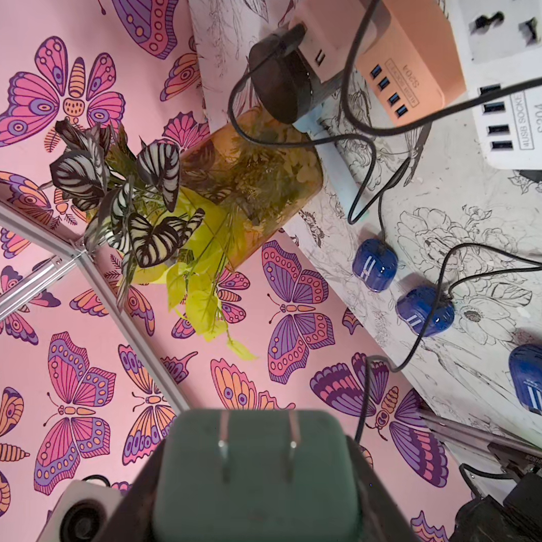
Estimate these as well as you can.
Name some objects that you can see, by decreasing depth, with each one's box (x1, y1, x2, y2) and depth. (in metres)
1. blue earbud case: [352, 238, 398, 292]; 0.424 m
2. amber glass vase: [181, 107, 323, 269]; 0.424 m
3. blue earbud case: [396, 286, 455, 337]; 0.405 m
4. green leafy plant: [50, 120, 253, 358]; 0.336 m

